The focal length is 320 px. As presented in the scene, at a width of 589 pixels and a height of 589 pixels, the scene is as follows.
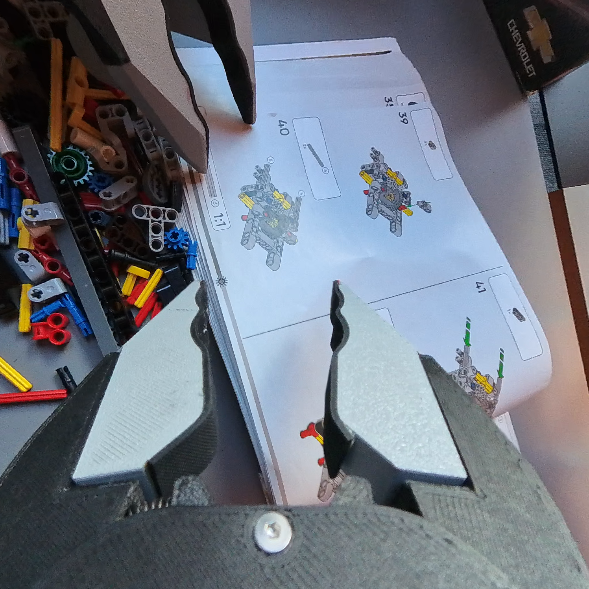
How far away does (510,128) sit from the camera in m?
0.285

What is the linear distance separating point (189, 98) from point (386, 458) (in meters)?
0.157

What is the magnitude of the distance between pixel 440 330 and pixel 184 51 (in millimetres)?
224

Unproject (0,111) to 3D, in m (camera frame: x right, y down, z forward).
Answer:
(-0.139, -0.086, 0.145)

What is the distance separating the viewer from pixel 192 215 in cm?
17.7

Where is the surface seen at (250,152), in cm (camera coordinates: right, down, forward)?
(-2.8, -8.5, 19.7)

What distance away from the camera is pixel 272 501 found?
155 millimetres

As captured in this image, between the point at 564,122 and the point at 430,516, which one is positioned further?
the point at 564,122

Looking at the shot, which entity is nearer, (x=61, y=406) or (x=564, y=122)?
(x=61, y=406)

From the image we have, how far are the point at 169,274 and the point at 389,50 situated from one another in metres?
0.224

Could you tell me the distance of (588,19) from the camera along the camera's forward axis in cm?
24.8

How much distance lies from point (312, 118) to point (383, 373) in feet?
0.611

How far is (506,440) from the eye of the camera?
7.1 cm

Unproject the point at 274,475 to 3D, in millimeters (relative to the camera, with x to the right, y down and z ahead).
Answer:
(-11, 91, 152)

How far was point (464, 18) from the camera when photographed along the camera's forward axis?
0.909 ft

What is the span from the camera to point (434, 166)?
243 mm

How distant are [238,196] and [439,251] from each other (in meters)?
0.132

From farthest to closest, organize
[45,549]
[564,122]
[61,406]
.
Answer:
1. [564,122]
2. [61,406]
3. [45,549]

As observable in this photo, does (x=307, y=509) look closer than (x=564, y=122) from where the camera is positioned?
Yes

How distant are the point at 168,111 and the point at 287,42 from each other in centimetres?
12.2

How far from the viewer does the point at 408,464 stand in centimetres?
6.4

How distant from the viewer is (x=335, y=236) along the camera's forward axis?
0.662 ft

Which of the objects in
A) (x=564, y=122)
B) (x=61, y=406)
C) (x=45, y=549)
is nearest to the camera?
(x=45, y=549)
